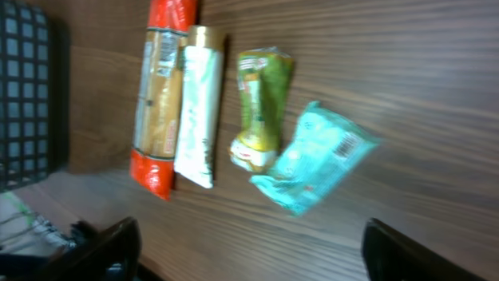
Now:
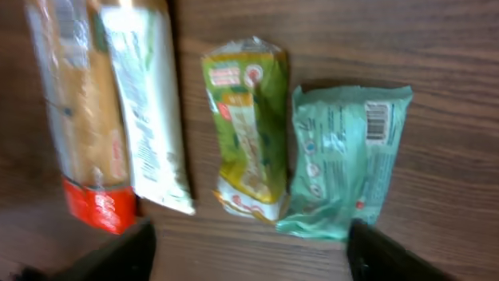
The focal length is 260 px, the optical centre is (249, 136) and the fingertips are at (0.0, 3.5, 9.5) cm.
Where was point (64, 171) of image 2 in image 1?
[135, 143]
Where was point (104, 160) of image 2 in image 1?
[162, 139]
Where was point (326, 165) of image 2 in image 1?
[302, 156]
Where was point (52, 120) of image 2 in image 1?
[138, 108]
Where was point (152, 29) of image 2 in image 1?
[211, 60]
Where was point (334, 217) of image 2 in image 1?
[290, 189]
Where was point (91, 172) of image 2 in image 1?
[152, 146]
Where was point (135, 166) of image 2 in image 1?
[180, 148]
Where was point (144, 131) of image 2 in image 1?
[192, 122]
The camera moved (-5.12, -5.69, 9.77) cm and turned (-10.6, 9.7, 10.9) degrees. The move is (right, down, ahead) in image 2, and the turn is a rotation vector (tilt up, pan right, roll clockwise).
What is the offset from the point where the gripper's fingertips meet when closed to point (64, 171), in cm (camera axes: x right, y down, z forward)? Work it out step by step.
Match in image 1: (135, 143)
Lens distortion: small
With the camera's turn undone = (135, 143) rotated by (10.6, -9.7, -10.9) degrees = (76, 121)
Shift in y = 121 - 171 = -50 px
Pixels from centre = 121 - 136 = -15 px
Depth = (focal length * move down - pixels from centre * move ahead) / shift = (260 * (-5.69) - (-15) * 9.77) / (-50) = (-1479.4 - (-146.55)) / (-50) = -1332.85 / (-50) = 26.7 cm
Right of the camera ~ -19.4 cm
Down from the camera ~ 3.6 cm
From the fingertips = (right, down, depth) - fingertips = (-19.4, 3.6, 26.7) - (0.0, 3.5, 9.5) = (-19.4, 0.1, 17.2) cm
Between the fingers? no
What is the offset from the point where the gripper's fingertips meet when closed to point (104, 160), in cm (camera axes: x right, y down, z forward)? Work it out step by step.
Match in image 1: (162, 139)
Lens distortion: small
With the camera's turn undone = (162, 139) rotated by (10.6, -9.7, -10.9) degrees = (106, 111)
Shift in y = 111 - 160 = -49 px
Pixels from centre = 111 - 136 = -25 px
Depth = (focal length * move down - pixels from centre * move ahead) / shift = (260 * (-5.69) - (-25) * 9.77) / (-49) = (-1479.4 - (-244.25)) / (-49) = -1235.15 / (-49) = 25.2 cm
Right of the camera = (x - centre x) * depth / focal length = (104 - 249) * 25.2 / 260 = -14.1 cm
Down from the camera = (y - centre y) * depth / focal length = (160 - 136) * 25.2 / 260 = 2.3 cm
From the fingertips = (right, down, depth) - fingertips = (-14.1, 2.3, 25.2) - (0.0, 3.5, 9.5) = (-14.1, -1.2, 15.7) cm
Between the fingers? no
